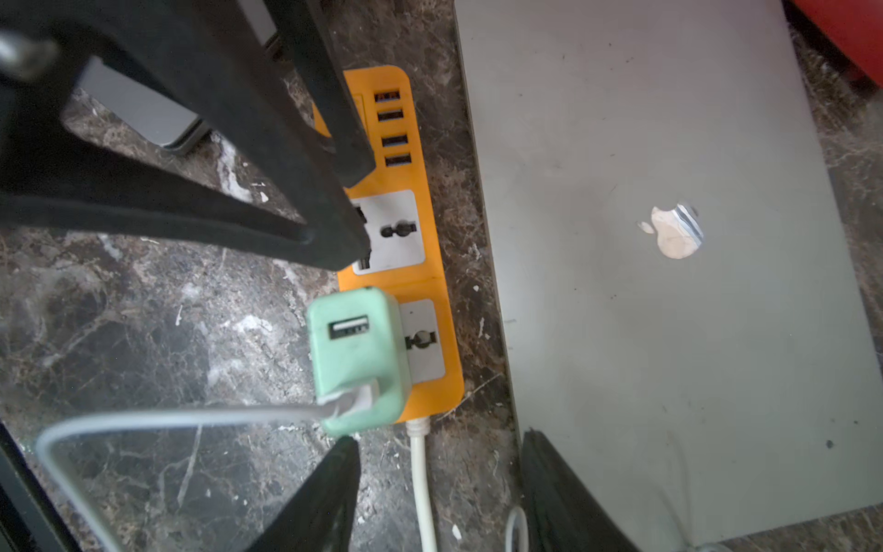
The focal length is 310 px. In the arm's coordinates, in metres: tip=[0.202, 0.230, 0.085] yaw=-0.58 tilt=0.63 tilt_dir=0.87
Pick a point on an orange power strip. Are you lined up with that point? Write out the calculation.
Orange power strip: at (431, 396)
Going straight down, the gripper lands at: (432, 411)
Error right in the image ≈ -0.001 m
Error up in the image ≈ 0.007 m
Image right, in the arm's axes = (cos(yaw), sin(yaw)) = (cos(-0.58), sin(-0.58)) = (0.836, -0.548)
Image up, in the arm's axes = (-sin(yaw), cos(yaw)) = (0.548, 0.836)
Move = error right × image right + error up × image up = -0.001 × (0.836, -0.548) + 0.007 × (0.548, 0.836) = (0.003, 0.006) m
New position = tip + move = (0.202, 0.230) + (0.003, 0.006) = (0.205, 0.236) m
Distance to move = √(0.003² + 0.006²) = 0.007 m
Lined up (within 0.02 m)? 0.007 < 0.02, so yes
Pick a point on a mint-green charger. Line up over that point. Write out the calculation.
Mint-green charger: at (357, 353)
Going straight down, the gripper lands at: (432, 411)
Error right in the image ≈ -0.027 m
Error up in the image ≈ 0.028 m
Image right, in the arm's axes = (cos(yaw), sin(yaw)) = (cos(-0.58), sin(-0.58)) = (0.836, -0.548)
Image up, in the arm's axes = (-sin(yaw), cos(yaw)) = (0.548, 0.836)
Move = error right × image right + error up × image up = -0.027 × (0.836, -0.548) + 0.028 × (0.548, 0.836) = (-0.007, 0.038) m
New position = tip + move = (0.202, 0.230) + (-0.007, 0.038) = (0.195, 0.268) m
Distance to move = √((-0.007)² + 0.038²) = 0.039 m
Lined up already (within 0.02 m)? 0.039 ≥ 0.02, so no
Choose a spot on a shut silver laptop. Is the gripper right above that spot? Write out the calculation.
Shut silver laptop: at (670, 334)
Going straight down, the gripper lands at: (432, 411)
Error right in the image ≈ 0.129 m
Error up in the image ≈ 0.033 m
Image right, in the arm's axes = (cos(yaw), sin(yaw)) = (cos(-0.58), sin(-0.58)) = (0.836, -0.548)
Image up, in the arm's axes = (-sin(yaw), cos(yaw)) = (0.548, 0.836)
Move = error right × image right + error up × image up = 0.129 × (0.836, -0.548) + 0.033 × (0.548, 0.836) = (0.126, -0.043) m
New position = tip + move = (0.202, 0.230) + (0.126, -0.043) = (0.328, 0.187) m
Distance to move = √(0.126² + (-0.043)²) = 0.133 m
Lined up (within 0.02 m)? 0.133 ≥ 0.02, so no
